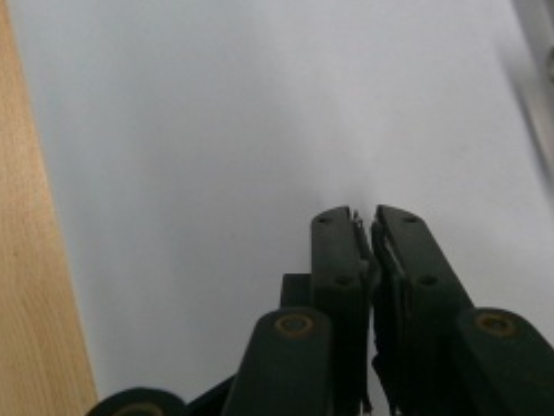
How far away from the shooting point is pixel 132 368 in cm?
13.4

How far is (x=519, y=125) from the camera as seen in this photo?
0.388 feet

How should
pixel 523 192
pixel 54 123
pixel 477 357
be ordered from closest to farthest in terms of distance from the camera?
1. pixel 477 357
2. pixel 523 192
3. pixel 54 123

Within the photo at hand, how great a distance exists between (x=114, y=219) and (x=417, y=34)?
3.76 inches

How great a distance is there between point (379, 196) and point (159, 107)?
0.213 ft

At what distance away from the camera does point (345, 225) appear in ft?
0.299

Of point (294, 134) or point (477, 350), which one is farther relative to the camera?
point (294, 134)

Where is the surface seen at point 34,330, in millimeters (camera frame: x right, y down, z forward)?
(-76, 39, 159)

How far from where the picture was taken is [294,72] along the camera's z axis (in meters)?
0.130

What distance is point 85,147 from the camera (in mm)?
140

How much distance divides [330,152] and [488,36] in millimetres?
51

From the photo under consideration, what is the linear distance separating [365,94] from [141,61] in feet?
0.206

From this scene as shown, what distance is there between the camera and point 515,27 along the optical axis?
0.394ft

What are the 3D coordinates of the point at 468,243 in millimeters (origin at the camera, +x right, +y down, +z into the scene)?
(49, 9, 119)

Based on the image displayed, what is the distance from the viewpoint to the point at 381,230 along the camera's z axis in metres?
0.090

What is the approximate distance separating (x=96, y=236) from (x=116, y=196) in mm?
12

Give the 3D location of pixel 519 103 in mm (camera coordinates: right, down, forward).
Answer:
(62, -27, 119)

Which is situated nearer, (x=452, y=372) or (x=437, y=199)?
(x=452, y=372)

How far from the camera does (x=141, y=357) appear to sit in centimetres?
13.4

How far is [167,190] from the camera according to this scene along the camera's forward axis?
13.5 cm

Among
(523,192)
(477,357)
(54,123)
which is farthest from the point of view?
(54,123)

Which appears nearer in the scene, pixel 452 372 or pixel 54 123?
pixel 452 372
